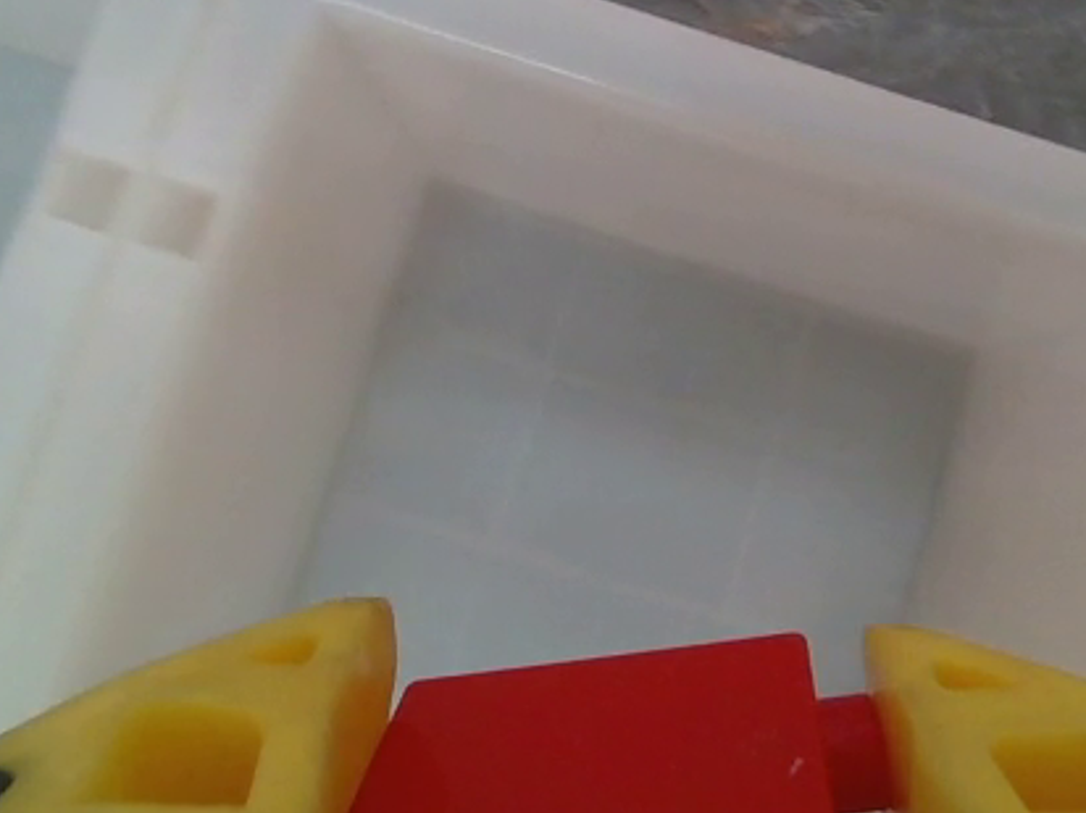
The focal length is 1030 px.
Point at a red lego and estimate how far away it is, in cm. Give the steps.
Pixel: (595, 801)
Endpoints: (369, 776), (832, 776)
Apparent size = 832 - 369 = 463 px
Real size ≈ 3.1 cm
Distance = focal length * real size / apparent size = 1030 * 3.1 / 463 = 6.9 cm
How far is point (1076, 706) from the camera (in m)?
0.07
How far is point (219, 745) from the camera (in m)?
0.07
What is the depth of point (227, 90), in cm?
10.3
